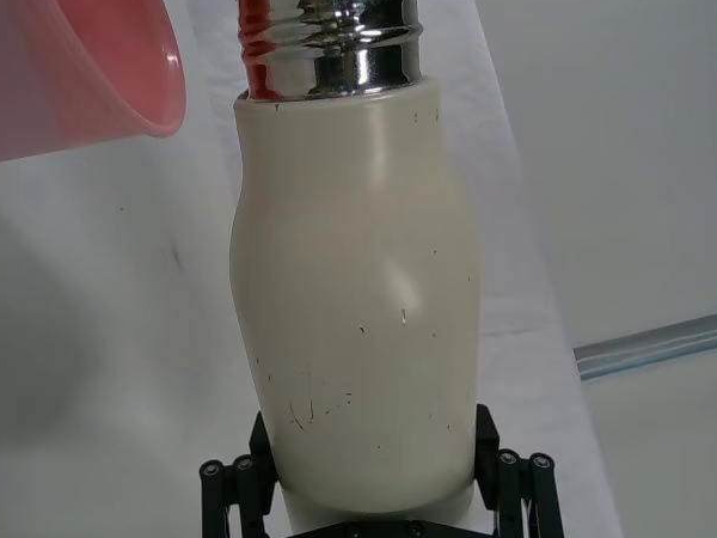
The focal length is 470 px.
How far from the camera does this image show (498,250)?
0.512 meters

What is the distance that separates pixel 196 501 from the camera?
248 mm

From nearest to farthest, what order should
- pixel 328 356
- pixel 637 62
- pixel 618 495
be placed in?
pixel 328 356, pixel 637 62, pixel 618 495

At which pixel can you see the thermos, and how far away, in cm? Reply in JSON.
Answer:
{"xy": [357, 298], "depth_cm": 11.1}

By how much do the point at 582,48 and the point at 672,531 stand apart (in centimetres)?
71.3

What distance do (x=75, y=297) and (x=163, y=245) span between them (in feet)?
0.321

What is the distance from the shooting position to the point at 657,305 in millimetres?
696

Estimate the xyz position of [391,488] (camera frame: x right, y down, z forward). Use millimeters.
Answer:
(10, 65, 139)

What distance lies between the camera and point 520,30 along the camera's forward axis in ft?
2.069

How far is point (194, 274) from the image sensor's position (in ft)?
1.070

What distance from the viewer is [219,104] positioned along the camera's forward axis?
533 mm

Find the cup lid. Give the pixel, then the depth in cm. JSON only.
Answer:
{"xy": [71, 63], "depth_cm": 8.3}

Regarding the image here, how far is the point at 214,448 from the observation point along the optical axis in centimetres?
28.5

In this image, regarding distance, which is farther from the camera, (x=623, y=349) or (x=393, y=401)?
(x=623, y=349)

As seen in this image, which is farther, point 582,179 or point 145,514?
point 582,179

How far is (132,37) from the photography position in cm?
13.1

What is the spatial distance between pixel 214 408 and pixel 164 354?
0.207 ft

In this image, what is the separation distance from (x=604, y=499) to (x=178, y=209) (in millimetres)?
517

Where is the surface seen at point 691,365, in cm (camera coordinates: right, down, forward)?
(49.6, 14.4, 69.9)
